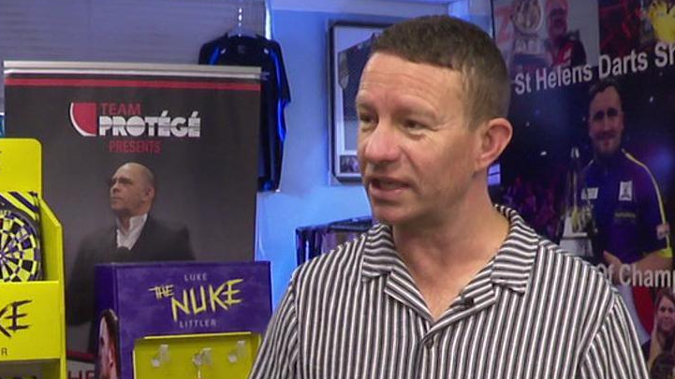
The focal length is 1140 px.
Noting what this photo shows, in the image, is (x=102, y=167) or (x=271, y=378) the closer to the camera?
(x=271, y=378)

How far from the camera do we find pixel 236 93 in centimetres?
338

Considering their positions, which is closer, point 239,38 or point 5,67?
point 5,67

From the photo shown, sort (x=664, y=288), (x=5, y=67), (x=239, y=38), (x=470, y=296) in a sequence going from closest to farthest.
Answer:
(x=470, y=296), (x=664, y=288), (x=5, y=67), (x=239, y=38)

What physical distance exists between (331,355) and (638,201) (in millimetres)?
1265

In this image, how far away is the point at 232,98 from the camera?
337 cm

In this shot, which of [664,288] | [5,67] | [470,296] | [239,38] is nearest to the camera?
[470,296]

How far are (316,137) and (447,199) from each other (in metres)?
7.69

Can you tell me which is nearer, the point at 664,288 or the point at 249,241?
the point at 664,288

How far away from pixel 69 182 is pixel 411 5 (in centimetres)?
679

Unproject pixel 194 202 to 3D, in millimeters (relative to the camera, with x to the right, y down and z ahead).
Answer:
(-417, 38, 3322)

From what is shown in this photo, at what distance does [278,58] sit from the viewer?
28.8 ft

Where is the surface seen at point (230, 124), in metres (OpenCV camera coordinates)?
(-0.32, -0.19, 3.37)

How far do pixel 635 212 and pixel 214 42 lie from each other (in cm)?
638

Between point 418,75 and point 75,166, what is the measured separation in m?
1.90

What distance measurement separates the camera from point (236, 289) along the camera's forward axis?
2.99m

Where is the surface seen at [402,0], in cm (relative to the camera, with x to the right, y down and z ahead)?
(54, -158, 956)

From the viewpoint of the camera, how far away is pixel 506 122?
158 cm

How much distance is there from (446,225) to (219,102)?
1861mm

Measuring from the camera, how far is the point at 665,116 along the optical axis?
2.62m

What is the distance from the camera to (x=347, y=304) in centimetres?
169

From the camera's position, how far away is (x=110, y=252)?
3227 mm

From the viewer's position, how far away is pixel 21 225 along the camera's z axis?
2.94 meters
